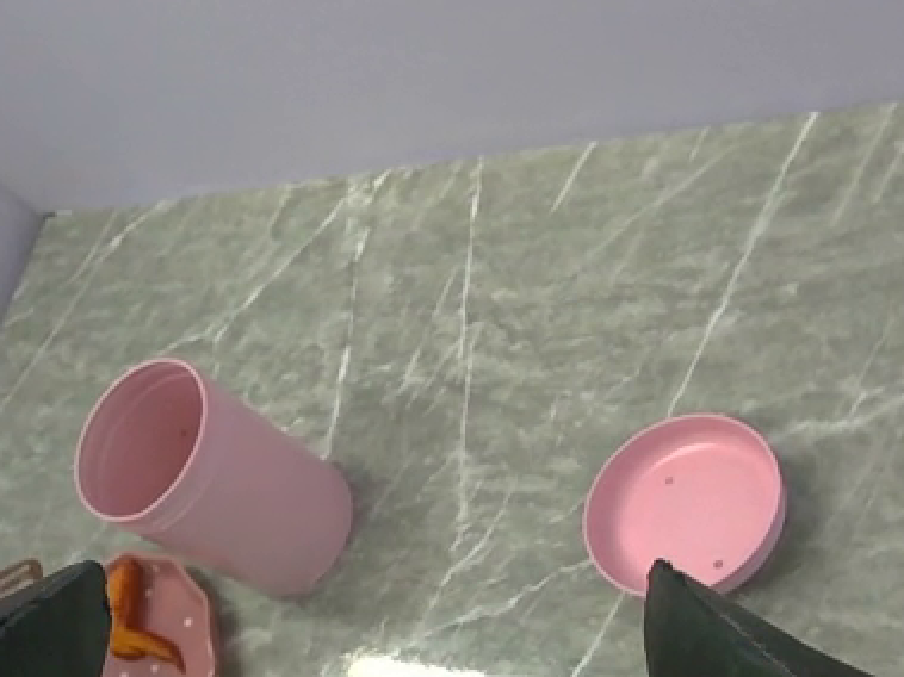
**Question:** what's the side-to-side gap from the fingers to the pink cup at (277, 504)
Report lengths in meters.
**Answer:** 0.076 meters to the left

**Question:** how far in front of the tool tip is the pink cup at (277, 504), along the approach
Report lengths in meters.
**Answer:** 0.278 meters

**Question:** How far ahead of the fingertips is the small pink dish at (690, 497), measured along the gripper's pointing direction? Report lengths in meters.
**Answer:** 0.249 meters

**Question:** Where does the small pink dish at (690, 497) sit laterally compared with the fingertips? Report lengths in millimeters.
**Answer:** 166 millimeters to the right

